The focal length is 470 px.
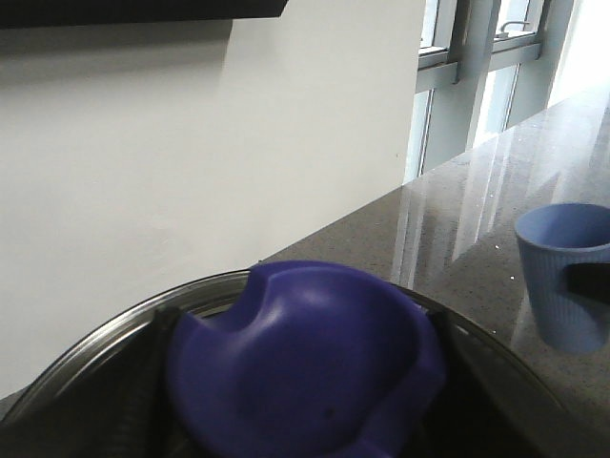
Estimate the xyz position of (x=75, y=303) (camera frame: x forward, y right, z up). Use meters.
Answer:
(0.438, -0.212, -0.087)

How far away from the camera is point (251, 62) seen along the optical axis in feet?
1.658

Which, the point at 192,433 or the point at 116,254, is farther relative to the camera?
the point at 116,254

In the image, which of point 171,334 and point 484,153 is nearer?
point 171,334

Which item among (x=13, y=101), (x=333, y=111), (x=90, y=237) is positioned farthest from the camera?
(x=333, y=111)

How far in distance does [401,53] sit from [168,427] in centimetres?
70.3

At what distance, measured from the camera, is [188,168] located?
487 millimetres

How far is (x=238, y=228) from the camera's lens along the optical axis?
57.3 cm

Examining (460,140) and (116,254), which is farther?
(460,140)

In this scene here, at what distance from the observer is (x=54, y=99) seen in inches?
14.53

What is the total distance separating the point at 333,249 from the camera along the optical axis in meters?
0.651

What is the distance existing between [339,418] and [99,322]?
0.423 meters

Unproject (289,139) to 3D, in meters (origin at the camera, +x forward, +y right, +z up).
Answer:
(0.590, -0.021, 0.088)

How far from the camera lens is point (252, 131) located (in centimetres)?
53.8

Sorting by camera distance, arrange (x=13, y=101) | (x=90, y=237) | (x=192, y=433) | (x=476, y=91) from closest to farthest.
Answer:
(x=192, y=433) → (x=13, y=101) → (x=90, y=237) → (x=476, y=91)

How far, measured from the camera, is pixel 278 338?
11.3 cm

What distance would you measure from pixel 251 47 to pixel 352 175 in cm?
29.0

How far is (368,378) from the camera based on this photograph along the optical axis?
0.107 metres

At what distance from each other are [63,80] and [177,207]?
166 mm

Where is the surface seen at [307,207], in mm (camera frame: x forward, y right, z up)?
(669, 2, 4)

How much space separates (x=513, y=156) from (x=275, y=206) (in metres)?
0.638

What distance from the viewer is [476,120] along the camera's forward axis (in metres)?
1.701

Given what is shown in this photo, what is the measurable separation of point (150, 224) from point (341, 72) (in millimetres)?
323
